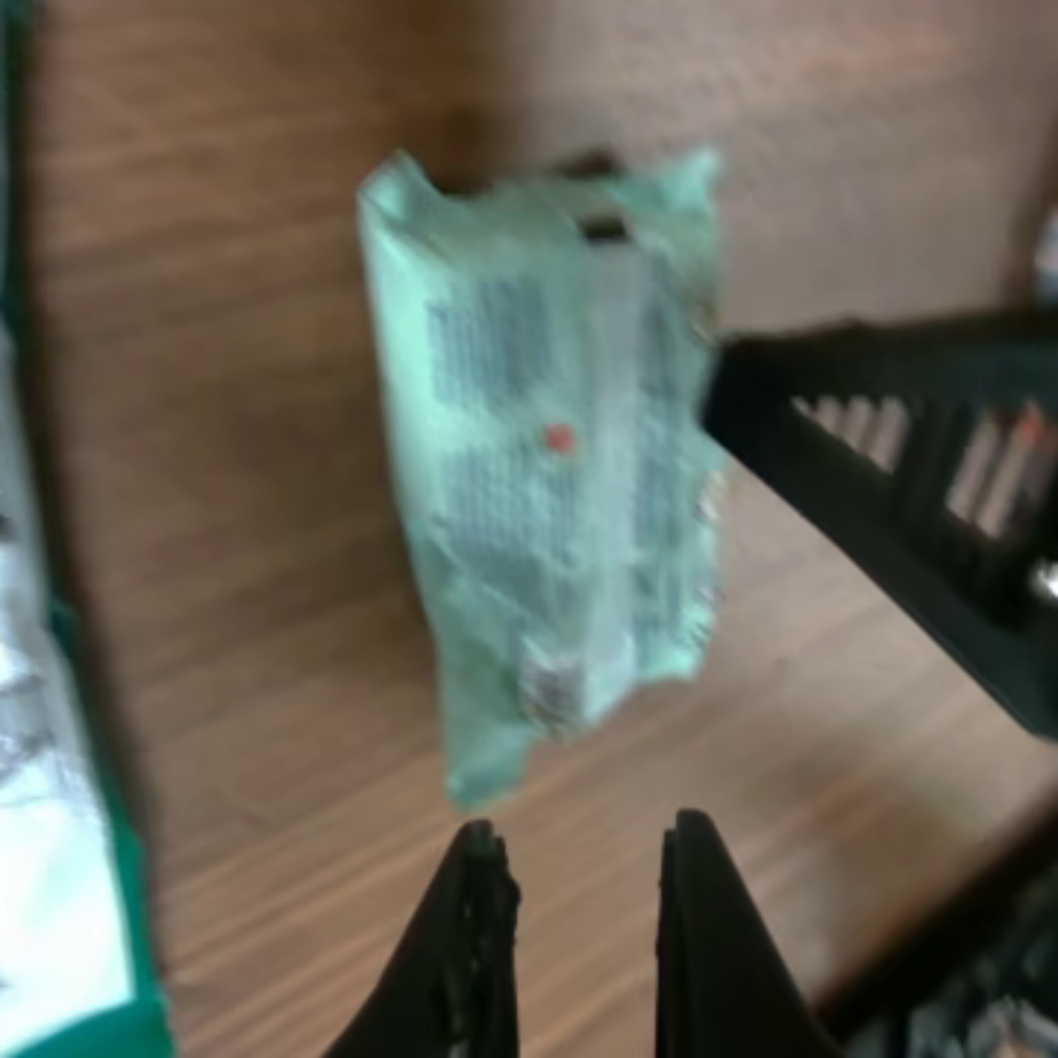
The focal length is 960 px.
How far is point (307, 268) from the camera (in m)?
0.17
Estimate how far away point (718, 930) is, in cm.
7.0
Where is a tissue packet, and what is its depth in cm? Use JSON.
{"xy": [542, 280], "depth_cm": 16.4}
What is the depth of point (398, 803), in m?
0.22
